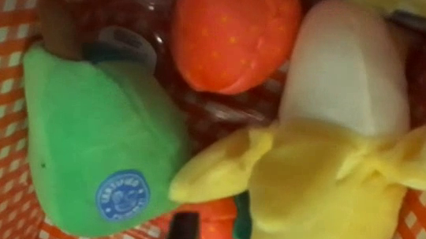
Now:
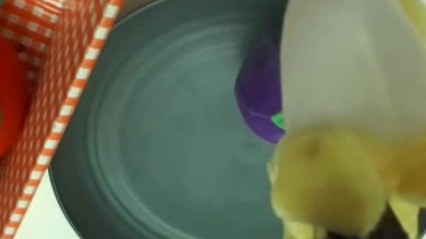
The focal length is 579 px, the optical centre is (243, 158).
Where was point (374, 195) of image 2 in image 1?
moved
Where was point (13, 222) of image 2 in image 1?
out of view
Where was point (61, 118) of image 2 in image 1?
out of view
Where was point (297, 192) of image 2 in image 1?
moved
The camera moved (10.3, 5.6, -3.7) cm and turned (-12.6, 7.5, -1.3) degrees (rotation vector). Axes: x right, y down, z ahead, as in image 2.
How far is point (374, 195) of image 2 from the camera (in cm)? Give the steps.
In image 1: it moved, so can't triangulate
Depth by eye: about 15.2 cm
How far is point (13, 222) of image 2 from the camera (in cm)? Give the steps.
In image 1: out of view, so can't triangulate
Depth by eye: about 29.4 cm
